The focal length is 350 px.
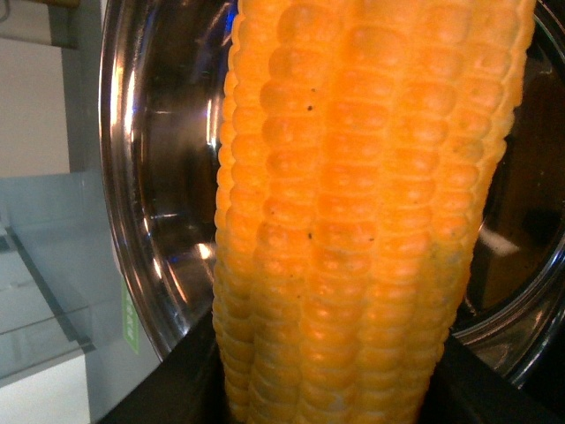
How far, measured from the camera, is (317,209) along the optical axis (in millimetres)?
58

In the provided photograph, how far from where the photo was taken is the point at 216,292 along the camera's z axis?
0.225 ft

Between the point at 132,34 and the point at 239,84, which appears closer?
the point at 239,84

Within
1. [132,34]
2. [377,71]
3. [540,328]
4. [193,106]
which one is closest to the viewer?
[377,71]

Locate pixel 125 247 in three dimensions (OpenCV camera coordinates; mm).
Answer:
(-96, 19, 215)

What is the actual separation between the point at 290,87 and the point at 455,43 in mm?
26

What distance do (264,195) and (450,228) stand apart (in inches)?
1.26

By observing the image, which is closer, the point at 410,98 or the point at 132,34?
the point at 410,98

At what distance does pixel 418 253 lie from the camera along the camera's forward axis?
5.8 cm

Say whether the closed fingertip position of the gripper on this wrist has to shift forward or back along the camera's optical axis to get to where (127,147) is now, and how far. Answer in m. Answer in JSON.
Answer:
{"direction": "forward", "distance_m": 0.109}

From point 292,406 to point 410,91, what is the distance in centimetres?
5.7

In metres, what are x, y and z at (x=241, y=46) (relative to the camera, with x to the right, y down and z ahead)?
(-0.007, -0.030, 0.061)

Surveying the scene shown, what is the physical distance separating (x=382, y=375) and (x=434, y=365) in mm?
13

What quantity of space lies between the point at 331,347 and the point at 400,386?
0.64 inches

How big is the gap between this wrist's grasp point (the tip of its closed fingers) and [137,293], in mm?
148

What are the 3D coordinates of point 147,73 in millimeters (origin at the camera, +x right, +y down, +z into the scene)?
(-76, -80, 197)

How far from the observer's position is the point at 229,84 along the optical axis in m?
0.064

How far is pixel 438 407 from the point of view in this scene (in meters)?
0.067

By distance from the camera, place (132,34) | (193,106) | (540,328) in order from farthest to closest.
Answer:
1. (193,106)
2. (132,34)
3. (540,328)

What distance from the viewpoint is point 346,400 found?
0.060 meters

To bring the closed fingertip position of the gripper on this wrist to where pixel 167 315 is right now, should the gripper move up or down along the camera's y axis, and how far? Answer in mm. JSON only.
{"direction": "down", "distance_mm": 36}

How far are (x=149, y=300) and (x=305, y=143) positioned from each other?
18.5 centimetres

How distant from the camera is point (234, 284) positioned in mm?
64

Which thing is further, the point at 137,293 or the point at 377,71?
the point at 137,293

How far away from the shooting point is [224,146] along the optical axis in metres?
0.065

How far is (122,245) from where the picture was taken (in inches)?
8.47

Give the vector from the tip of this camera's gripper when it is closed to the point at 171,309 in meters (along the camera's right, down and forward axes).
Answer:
(-0.074, 0.033, 0.110)
